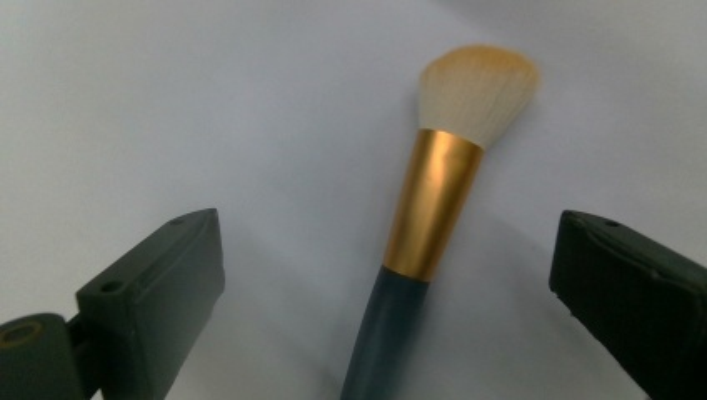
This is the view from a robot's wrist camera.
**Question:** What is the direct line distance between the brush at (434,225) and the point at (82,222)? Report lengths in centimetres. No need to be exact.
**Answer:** It's about 14 centimetres.

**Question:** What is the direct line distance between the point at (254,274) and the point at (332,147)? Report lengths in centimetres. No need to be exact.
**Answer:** It's about 6 centimetres.

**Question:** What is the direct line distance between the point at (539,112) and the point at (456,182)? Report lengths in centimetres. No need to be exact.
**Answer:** It's about 4 centimetres.

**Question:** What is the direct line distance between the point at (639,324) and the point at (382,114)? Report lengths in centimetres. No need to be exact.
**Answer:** It's about 10 centimetres.

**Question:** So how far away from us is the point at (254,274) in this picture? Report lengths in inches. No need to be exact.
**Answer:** Close to 5 inches.

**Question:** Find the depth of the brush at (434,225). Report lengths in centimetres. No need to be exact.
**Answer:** It's about 11 centimetres away.

